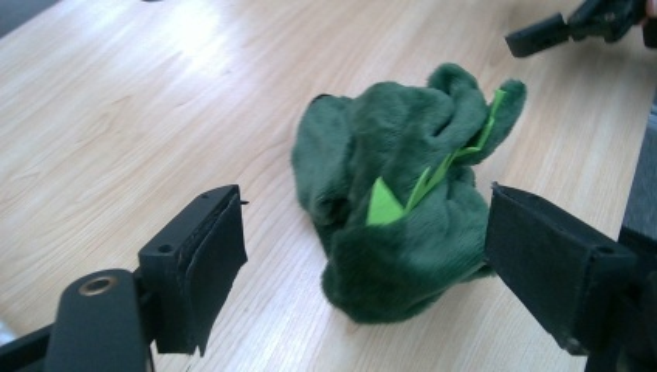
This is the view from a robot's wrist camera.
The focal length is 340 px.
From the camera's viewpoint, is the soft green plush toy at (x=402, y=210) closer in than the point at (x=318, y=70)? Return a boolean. True
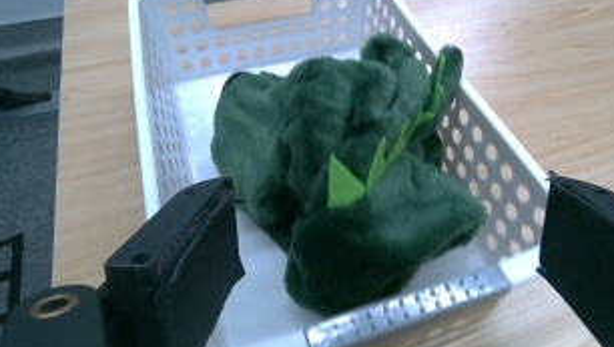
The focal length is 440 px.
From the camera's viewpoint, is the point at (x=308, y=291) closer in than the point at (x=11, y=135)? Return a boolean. True
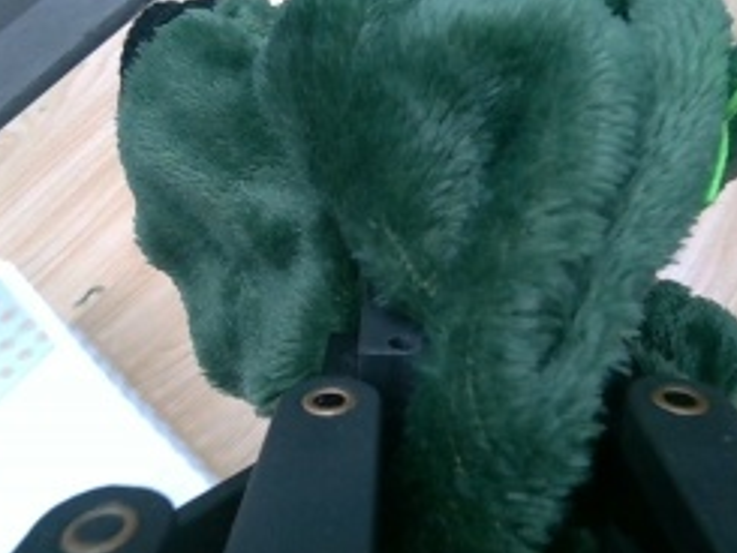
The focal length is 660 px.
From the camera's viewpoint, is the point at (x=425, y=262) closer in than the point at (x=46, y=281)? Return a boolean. True
